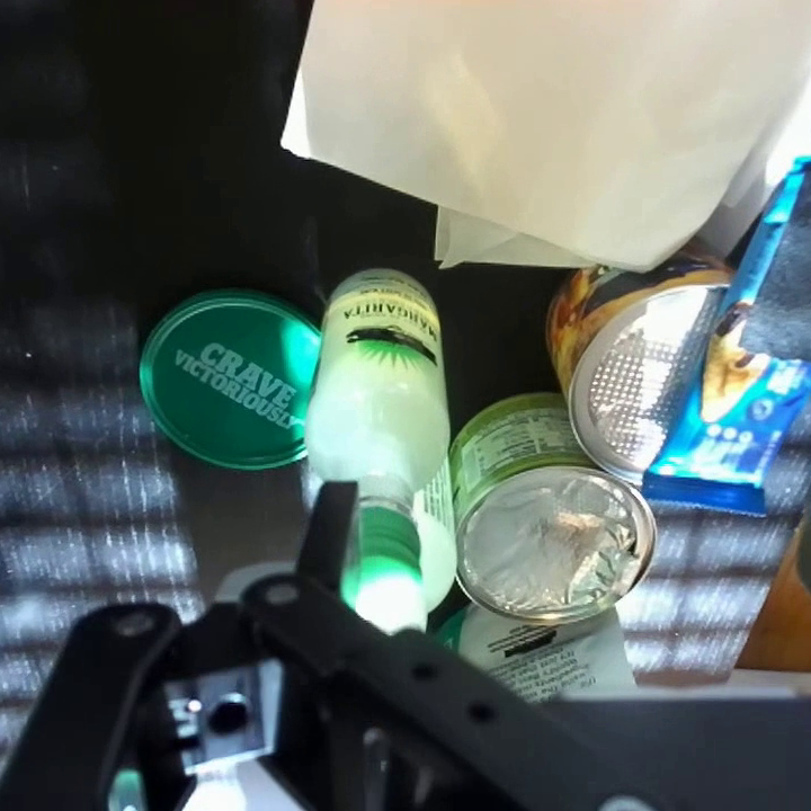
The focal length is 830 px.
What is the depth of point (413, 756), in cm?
8.5
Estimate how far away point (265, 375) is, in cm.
36.2
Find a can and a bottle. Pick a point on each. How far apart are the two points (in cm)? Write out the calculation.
Can: at (553, 519), depth ≈ 34.5 cm
Bottle: at (377, 420), depth ≈ 25.2 cm
Offset across the image ≈ 8.0 cm
Depth offset = 34.5 - 25.2 = 9.3 cm
Straight-line distance = √(offset across the image² + depth offset²) = √(8.0² + 9.3²) = 12.3 cm
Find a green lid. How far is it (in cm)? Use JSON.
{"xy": [232, 347], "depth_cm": 35.5}
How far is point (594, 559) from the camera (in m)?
0.356
